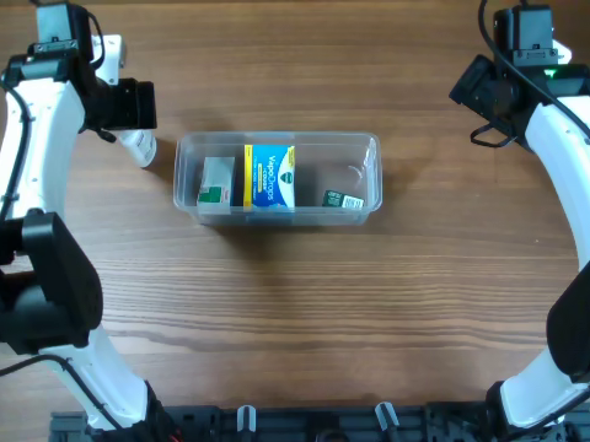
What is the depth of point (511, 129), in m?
0.74
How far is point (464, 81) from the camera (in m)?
0.77
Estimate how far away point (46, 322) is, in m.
0.49
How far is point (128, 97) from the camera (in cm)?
76.3
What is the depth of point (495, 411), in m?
0.70
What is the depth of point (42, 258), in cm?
45.9
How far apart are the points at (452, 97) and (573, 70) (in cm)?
22.2
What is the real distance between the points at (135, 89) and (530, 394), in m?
0.62
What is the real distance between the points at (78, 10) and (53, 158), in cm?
24.5
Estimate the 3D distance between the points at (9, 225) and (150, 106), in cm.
35.7
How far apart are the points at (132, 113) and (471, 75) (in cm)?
46.4
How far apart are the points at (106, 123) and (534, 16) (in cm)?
54.4
